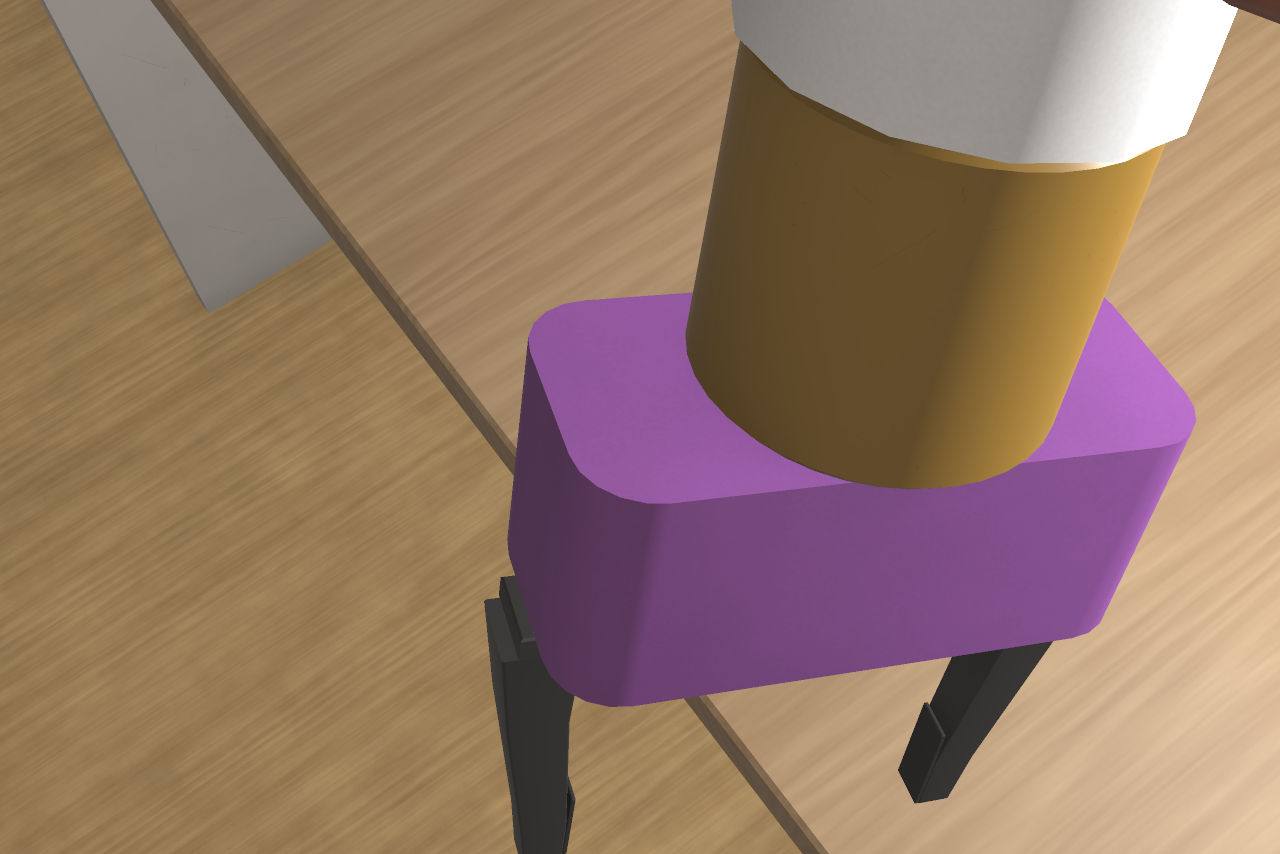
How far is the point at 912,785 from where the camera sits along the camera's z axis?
0.378m

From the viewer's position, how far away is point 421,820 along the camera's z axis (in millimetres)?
1205

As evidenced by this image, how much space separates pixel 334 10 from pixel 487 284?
0.148m

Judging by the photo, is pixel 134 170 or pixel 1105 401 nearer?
pixel 1105 401

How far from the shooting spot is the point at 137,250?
4.655 feet

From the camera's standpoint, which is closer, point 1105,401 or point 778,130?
point 778,130

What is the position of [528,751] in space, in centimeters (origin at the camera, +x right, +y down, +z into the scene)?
(-2.3, 6.6, 31.5)

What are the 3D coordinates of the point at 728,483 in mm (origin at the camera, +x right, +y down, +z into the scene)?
(14, 9, 252)

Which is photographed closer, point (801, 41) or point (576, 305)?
point (801, 41)

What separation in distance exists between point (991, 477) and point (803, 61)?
0.088 meters

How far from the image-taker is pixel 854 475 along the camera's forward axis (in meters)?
0.251

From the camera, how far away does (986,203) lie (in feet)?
0.710

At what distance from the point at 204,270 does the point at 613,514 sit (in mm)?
1161

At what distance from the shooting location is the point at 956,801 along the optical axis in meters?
0.508

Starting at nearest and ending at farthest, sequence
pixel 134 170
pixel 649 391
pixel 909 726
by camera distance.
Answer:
pixel 649 391 → pixel 909 726 → pixel 134 170

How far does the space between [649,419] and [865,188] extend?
0.201 ft

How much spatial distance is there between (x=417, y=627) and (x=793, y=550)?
1038mm

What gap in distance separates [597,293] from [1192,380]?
0.736 feet

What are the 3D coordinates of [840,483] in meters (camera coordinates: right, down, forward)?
(0.033, 0.009, 0.255)

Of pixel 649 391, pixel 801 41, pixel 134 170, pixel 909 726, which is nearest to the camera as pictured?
pixel 801 41

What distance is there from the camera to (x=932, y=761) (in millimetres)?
367

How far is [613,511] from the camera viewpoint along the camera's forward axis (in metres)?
0.249

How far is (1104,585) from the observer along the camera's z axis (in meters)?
0.299
